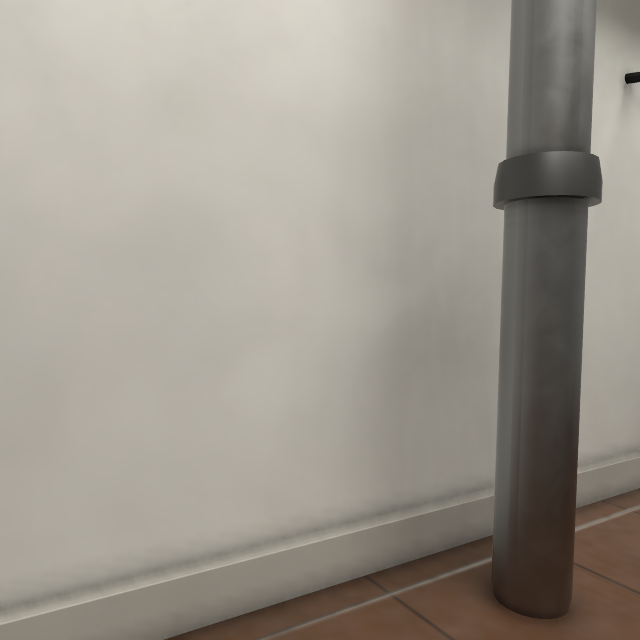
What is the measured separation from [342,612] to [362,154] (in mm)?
700

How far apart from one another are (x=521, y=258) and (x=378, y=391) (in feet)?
1.044

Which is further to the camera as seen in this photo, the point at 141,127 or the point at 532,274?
the point at 532,274

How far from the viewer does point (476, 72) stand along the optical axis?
3.345 feet

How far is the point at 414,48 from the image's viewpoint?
3.075 ft

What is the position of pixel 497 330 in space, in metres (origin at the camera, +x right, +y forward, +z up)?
(0.352, 1.085, -0.021)

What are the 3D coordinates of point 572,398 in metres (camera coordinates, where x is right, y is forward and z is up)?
(0.358, 0.777, -0.111)

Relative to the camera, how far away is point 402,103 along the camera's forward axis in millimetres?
929

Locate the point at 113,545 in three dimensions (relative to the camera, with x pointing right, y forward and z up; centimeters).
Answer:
(-26.7, 70.9, -29.2)

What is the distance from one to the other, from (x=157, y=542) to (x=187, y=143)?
1.769 ft

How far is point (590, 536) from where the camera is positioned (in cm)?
106.6

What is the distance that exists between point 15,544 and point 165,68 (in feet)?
2.030

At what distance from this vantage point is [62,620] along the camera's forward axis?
0.652 m

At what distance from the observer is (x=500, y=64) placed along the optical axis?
1053 millimetres

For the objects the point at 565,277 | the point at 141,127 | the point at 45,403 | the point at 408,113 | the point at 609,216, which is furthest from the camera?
the point at 609,216

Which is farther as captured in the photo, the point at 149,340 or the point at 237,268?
the point at 237,268

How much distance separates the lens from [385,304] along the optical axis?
0.930 m

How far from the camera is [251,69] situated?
30.69 inches

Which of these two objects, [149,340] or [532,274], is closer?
[149,340]

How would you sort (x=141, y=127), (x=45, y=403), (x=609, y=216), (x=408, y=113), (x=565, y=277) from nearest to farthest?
(x=45, y=403) → (x=141, y=127) → (x=565, y=277) → (x=408, y=113) → (x=609, y=216)

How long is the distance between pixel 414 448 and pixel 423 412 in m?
0.066

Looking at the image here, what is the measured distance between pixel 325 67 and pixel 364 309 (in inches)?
15.07

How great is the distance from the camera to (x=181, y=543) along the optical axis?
0.757 meters
